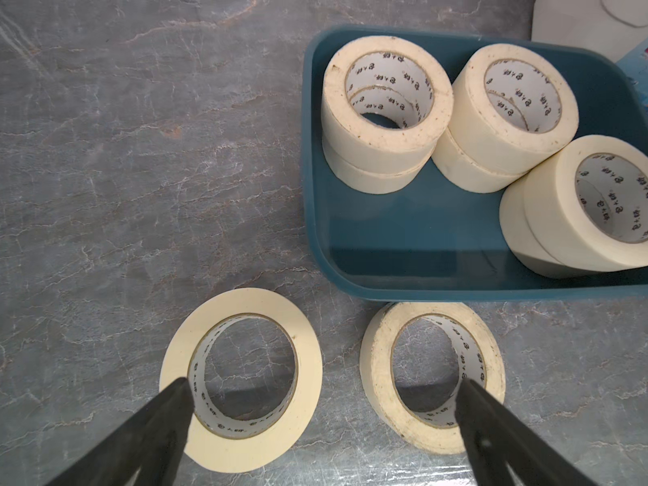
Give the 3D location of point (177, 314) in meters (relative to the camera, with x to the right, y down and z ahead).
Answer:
(-0.128, 0.058, 0.236)

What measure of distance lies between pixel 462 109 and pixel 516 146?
0.056 meters

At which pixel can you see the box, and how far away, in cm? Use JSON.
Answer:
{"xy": [410, 292], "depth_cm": 19.3}

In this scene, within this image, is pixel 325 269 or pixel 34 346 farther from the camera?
pixel 34 346

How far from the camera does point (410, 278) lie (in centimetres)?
26.7

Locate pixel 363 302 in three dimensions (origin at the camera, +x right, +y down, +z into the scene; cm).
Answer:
(3.7, 5.3, 26.0)

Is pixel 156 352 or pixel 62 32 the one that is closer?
pixel 156 352

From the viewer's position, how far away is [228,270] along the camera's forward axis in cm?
25.2

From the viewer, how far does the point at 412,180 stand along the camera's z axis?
0.289 metres

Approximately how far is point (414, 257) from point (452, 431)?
0.137 metres

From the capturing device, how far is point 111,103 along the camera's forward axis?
0.932 feet

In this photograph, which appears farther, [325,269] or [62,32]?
[62,32]

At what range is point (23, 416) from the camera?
20.4 centimetres

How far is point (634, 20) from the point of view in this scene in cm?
26.1

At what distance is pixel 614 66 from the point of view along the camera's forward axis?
29.6 centimetres

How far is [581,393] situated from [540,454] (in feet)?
0.963

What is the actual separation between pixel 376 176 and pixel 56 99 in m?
0.338

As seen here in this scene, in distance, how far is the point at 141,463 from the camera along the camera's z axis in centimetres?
7.9
